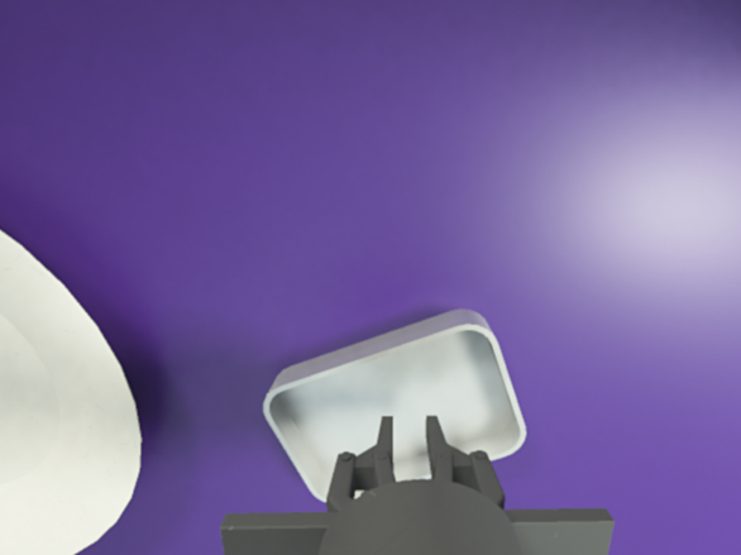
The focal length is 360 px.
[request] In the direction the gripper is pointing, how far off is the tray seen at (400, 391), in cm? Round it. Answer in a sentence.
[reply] The forward offset of the tray seen at (400, 391) from the gripper's fingertips along the gripper's axis is 2 cm.
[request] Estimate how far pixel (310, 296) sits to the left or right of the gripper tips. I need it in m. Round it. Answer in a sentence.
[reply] Seen from the wrist camera, pixel (310, 296) is offset from the fingertips by 0.05 m to the left.
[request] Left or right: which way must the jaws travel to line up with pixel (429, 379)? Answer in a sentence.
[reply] To center on pixel (429, 379), the arm must translate right.
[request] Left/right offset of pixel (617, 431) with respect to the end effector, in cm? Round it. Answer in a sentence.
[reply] To line the gripper up with pixel (617, 431), it needs to move 13 cm to the right.
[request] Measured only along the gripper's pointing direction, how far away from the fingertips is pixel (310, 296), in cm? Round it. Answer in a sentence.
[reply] Pixel (310, 296) lies ahead of the gripper tips, along the gripper axis, by 2 cm.
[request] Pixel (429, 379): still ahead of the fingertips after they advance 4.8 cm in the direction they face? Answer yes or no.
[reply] No
